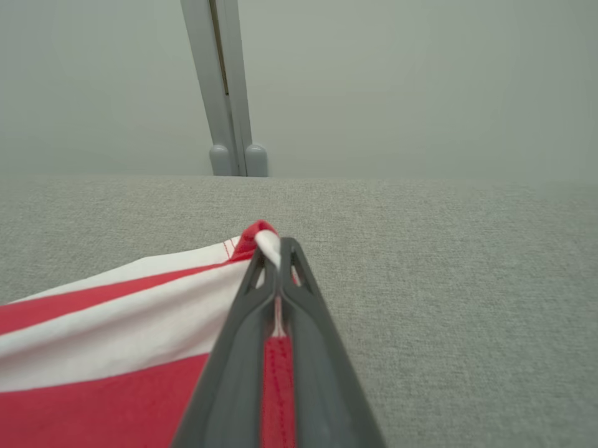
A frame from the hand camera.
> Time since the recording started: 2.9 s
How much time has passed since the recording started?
2.9 s have passed since the recording started.
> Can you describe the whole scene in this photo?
A dark grey gripper is pinching the edge of a piece of red and white striped fabric. The fabric spreads out to the left over a speckled grey surface. Behind it is a plain pale wall or panel with a light grey vertical frame standing against it.
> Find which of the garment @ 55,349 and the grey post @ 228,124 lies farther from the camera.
the grey post
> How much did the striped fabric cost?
The photo can't tell us what the fabric cost.
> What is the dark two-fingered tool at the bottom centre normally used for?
Gripping and holding objects
